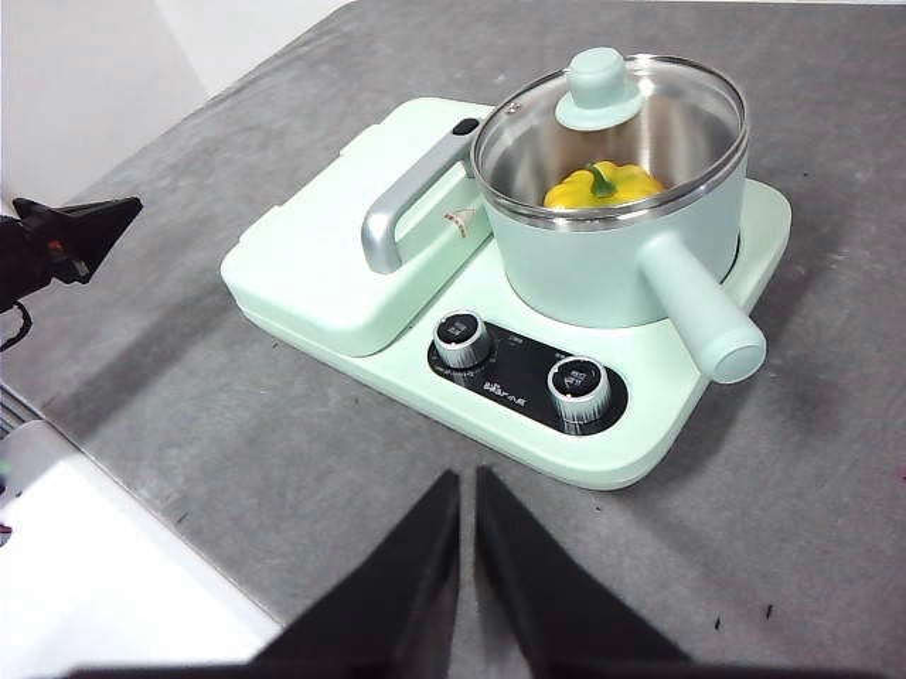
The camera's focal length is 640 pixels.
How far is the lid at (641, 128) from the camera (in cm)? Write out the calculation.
True size ≈ 15.5 cm
Edges: (476, 174), (742, 100)
Size in the image = √((742 - 476)² + (174 - 100)²) = 276 px
Depth = focal length × true size / size in the image = 640 × 15.5 / 276 = 35.9 cm
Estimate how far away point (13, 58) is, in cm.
124.2
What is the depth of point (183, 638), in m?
0.387
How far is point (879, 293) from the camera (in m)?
0.423
